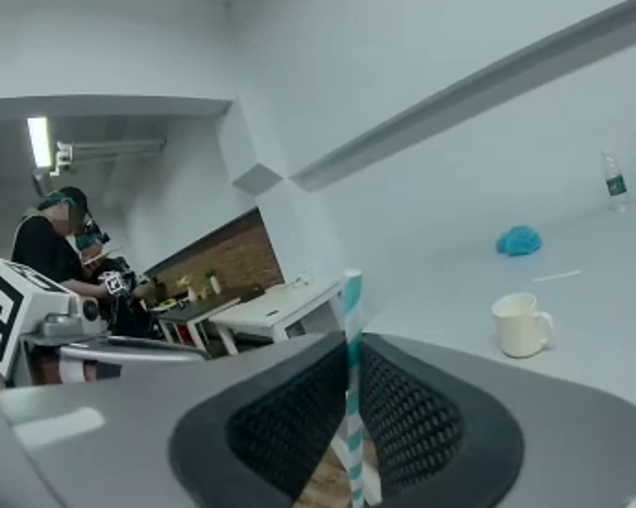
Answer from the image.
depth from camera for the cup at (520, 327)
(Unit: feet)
1.3

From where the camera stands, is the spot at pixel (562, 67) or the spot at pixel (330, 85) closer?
spot at pixel (562, 67)

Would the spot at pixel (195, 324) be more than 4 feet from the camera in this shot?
yes

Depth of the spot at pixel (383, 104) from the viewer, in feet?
4.0

